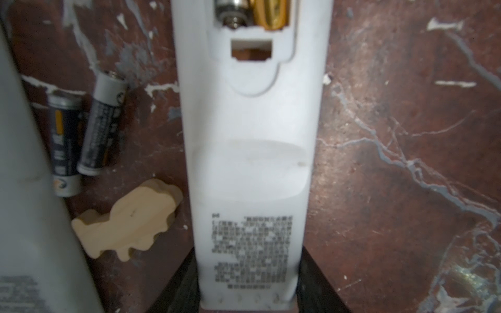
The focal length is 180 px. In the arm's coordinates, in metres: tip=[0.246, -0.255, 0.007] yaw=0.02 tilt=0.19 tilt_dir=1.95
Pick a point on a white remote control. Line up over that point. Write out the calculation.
White remote control: at (249, 162)
Where the gripper would land: (248, 257)
Offset right in the image ≈ 0.002 m
Offset up in the image ≈ 0.056 m
Image right, in the arm's axes = (cos(yaw), sin(yaw)) = (cos(0.02), sin(0.02)) = (1.000, 0.020)
Image up, in the arm's axes = (-sin(yaw), cos(yaw)) = (-0.020, 1.000)
Move = offset right × image right + offset up × image up = 0.002 × (1.000, 0.020) + 0.056 × (-0.020, 1.000) = (0.001, 0.056) m
Target = tip + move = (0.246, -0.255) + (0.001, 0.056) = (0.247, -0.199) m
Length of the move = √(0.001² + 0.056²) = 0.056 m
Lined up before the move (within 0.02 m)? 0.056 ≥ 0.02, so no
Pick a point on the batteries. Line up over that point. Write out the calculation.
Batteries: at (269, 12)
Where the gripper would land: (248, 257)
Offset right in the image ≈ 0.008 m
Offset up in the image ≈ 0.099 m
Image right, in the arm's axes = (cos(yaw), sin(yaw)) = (cos(0.02), sin(0.02)) = (1.000, 0.020)
Image up, in the arm's axes = (-sin(yaw), cos(yaw)) = (-0.020, 1.000)
Move = offset right × image right + offset up × image up = 0.008 × (1.000, 0.020) + 0.099 × (-0.020, 1.000) = (0.006, 0.099) m
Target = tip + move = (0.246, -0.255) + (0.006, 0.099) = (0.252, -0.156) m
Length of the move = √(0.006² + 0.099²) = 0.099 m
Lined up before the move (within 0.02 m)? 0.099 ≥ 0.02, so no
